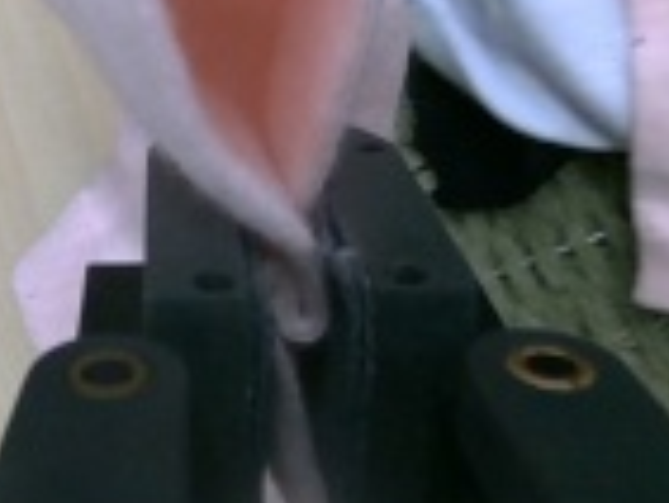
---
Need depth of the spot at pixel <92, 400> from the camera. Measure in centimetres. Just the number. 6.8
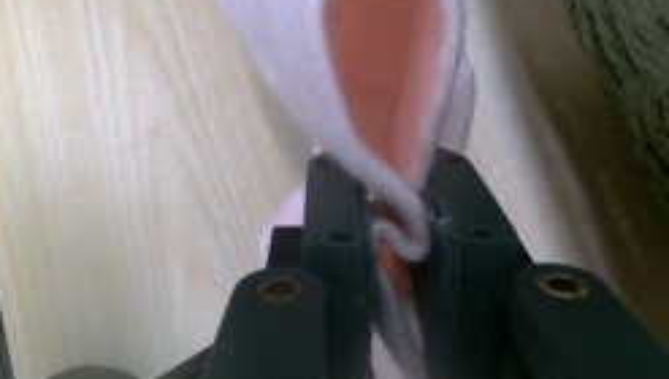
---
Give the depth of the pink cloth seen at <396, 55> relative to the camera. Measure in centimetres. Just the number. 10.9
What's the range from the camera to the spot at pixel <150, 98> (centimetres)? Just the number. 18.7
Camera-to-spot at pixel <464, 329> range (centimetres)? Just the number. 7.9
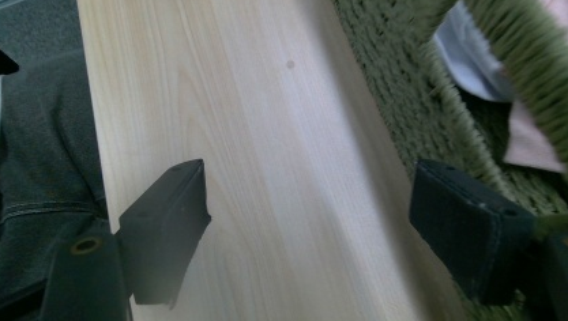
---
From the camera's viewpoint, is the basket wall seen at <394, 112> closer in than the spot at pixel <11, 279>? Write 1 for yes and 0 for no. 1
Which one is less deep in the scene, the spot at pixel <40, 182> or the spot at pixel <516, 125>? spot at pixel <516, 125>
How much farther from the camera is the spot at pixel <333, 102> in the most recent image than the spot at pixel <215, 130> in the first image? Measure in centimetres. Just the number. 10.9
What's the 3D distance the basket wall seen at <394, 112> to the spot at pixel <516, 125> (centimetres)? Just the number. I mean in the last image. 6.7
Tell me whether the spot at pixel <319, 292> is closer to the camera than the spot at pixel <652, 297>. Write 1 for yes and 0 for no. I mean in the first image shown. 1
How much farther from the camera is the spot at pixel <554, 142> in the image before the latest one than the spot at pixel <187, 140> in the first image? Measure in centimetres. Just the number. 5.9
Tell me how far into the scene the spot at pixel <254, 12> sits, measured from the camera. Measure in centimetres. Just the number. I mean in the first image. 10.7
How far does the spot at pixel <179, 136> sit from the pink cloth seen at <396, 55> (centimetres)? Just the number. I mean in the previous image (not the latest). 9.6
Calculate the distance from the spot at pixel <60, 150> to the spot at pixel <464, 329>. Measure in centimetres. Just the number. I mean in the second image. 16.0
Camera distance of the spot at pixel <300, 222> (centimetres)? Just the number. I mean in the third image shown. 18.9
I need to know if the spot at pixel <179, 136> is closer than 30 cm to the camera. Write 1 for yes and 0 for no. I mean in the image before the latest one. 1
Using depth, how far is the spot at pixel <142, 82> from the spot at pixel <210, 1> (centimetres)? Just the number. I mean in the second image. 3.4
